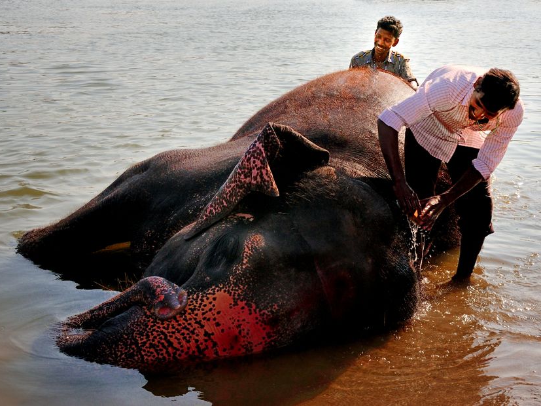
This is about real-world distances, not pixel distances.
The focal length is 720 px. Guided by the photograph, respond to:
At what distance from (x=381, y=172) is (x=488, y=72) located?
2.86 ft

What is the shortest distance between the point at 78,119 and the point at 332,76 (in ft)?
17.5

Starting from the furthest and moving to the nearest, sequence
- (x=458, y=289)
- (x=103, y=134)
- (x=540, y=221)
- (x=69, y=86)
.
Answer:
(x=69, y=86) → (x=103, y=134) → (x=540, y=221) → (x=458, y=289)

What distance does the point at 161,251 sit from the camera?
423 centimetres

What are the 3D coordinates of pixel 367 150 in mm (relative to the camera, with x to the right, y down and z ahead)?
(623, -337, 4596)

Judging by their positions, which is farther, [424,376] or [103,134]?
[103,134]

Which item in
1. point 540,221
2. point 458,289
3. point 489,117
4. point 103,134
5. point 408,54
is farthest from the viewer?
point 408,54

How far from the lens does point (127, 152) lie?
27.9 feet

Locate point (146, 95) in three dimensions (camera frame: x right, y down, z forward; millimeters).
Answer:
(-2054, -1779, 11940)

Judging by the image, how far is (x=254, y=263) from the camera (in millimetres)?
3658

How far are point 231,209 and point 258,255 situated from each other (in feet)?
1.23

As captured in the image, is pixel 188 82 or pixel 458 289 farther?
pixel 188 82

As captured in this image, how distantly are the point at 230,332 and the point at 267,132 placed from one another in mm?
1099

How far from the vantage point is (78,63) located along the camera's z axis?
14.5 metres

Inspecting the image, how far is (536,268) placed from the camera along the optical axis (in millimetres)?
5503

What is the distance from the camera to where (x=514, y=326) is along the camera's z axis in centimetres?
455

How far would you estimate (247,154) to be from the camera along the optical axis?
3.92m

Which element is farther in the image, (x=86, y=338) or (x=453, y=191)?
(x=453, y=191)

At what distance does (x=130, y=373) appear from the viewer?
3597 mm

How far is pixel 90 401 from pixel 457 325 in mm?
2345

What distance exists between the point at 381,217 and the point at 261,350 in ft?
3.39

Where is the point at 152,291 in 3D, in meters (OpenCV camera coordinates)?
(-0.58, 0.43, 3.57)

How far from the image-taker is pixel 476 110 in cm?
418
